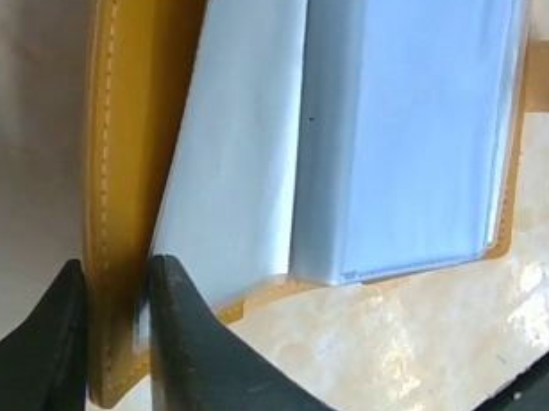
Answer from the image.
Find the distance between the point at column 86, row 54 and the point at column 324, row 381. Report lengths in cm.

12 centimetres

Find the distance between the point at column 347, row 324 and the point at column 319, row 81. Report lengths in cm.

8 centimetres

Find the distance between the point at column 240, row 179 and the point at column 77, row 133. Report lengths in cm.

4 centimetres

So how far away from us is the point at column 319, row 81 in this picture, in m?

0.18 metres

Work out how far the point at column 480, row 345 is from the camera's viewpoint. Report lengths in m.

0.27 metres

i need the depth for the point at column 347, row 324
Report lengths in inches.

9 inches

